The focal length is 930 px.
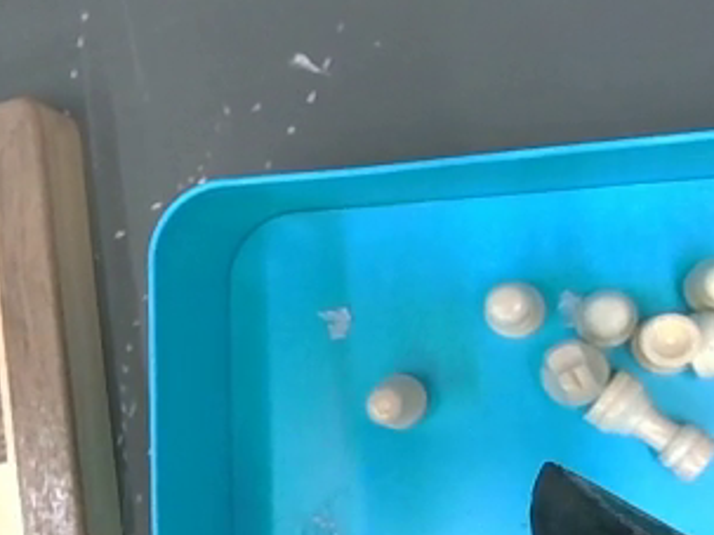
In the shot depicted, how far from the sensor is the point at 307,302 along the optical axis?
0.281 m

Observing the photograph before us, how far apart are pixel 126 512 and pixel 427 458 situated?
0.100 m

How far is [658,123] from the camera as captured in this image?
265mm

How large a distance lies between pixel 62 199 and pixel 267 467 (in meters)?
0.107

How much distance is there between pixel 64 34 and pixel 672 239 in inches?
8.15

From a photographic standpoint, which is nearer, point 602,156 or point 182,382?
point 602,156

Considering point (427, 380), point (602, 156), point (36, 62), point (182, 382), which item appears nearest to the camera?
point (602, 156)

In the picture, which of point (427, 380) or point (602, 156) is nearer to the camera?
point (602, 156)

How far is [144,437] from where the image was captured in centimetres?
29.0

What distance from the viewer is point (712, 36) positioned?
26.5cm

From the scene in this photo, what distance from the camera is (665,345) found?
22.6 cm

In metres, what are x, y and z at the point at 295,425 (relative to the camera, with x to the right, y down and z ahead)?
(-0.019, 0.048, 0.277)

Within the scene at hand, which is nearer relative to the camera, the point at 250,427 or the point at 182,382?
the point at 182,382

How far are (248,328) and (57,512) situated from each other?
0.081m

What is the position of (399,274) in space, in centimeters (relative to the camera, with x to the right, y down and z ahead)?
(1.2, 0.3, 27.5)

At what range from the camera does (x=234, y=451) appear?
281 mm

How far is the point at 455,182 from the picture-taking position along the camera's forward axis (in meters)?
0.246

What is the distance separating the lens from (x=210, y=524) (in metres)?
0.261

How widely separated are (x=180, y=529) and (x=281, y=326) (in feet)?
0.234

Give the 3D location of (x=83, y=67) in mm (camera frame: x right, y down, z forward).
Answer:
(-93, -67, 314)

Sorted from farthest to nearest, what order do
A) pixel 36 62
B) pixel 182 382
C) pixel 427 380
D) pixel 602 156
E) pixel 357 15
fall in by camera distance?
1. pixel 36 62
2. pixel 357 15
3. pixel 427 380
4. pixel 182 382
5. pixel 602 156

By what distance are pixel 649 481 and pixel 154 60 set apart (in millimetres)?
200

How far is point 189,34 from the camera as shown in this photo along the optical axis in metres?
0.305
